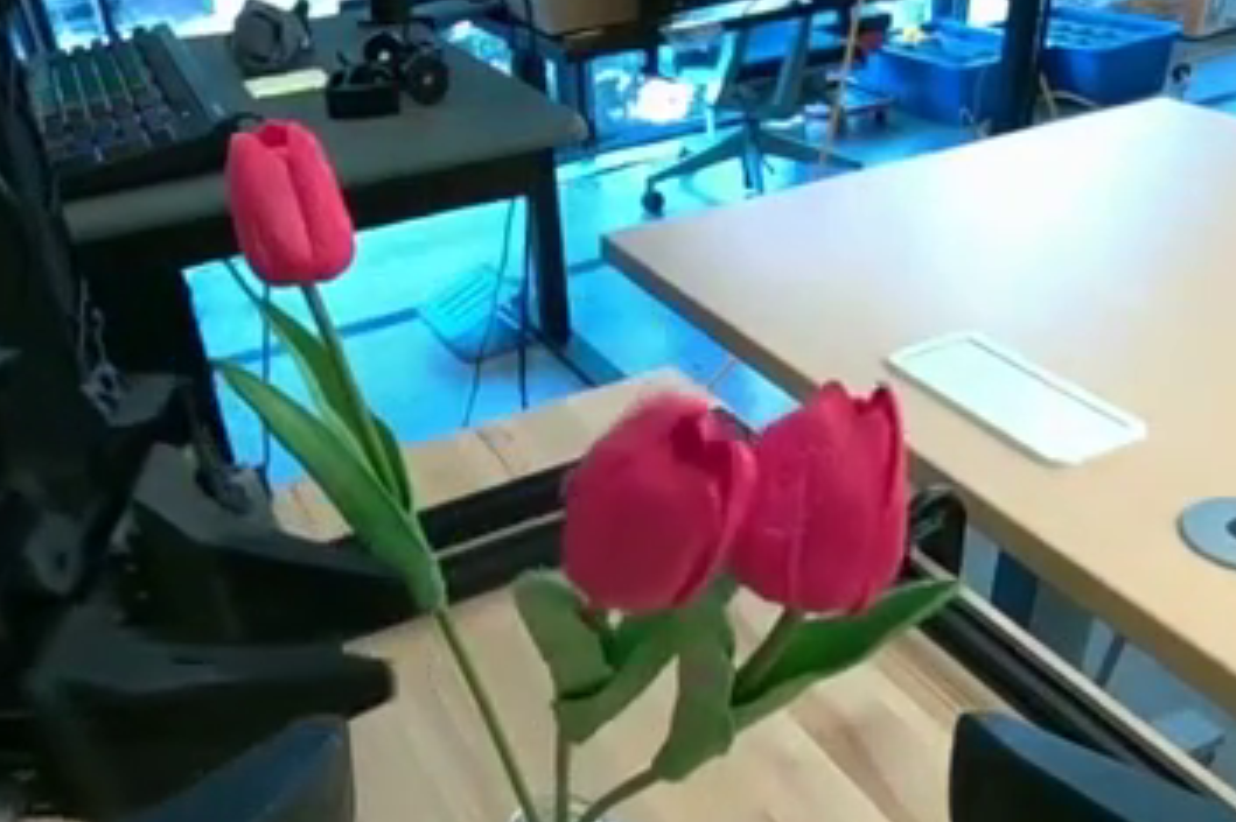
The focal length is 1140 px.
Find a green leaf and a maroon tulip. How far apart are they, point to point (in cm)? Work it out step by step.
Green leaf: pixel (831, 641), depth ≈ 25.4 cm
Maroon tulip: pixel (667, 473), depth ≈ 20.4 cm
Gap across the image ≈ 5.3 cm
Depth gap = 25.4 − 20.4 = 5.0 cm
Straight-line distance = √(gap across the image² + depth gap²) = √(5.3² + 5.0²) = 7.3 cm
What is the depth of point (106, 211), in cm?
84.6
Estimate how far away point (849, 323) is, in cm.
91.7
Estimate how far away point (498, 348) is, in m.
2.805
